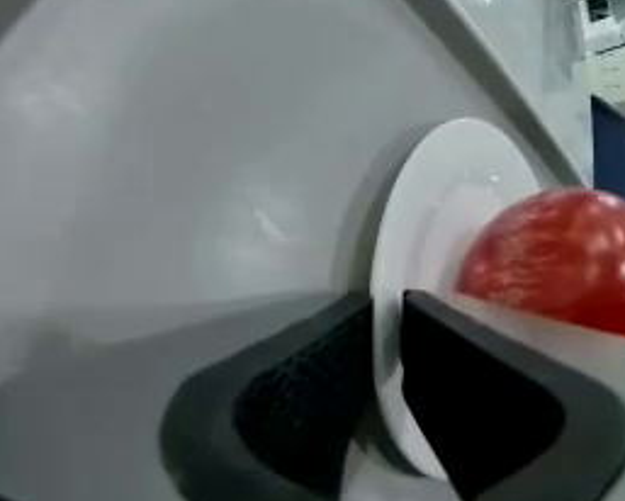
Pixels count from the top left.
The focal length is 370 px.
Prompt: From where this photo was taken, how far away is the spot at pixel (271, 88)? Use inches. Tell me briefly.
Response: Looking through the camera, the spot at pixel (271, 88) is about 4.1 inches away.

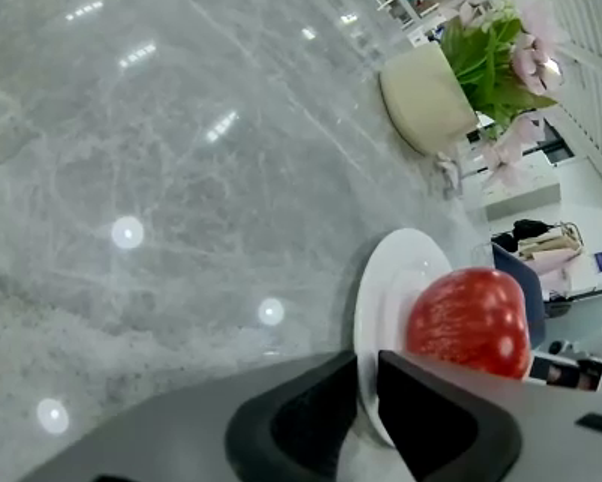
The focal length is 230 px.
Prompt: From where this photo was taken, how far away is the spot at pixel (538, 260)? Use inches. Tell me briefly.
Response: Looking through the camera, the spot at pixel (538, 260) is about 70.1 inches away.

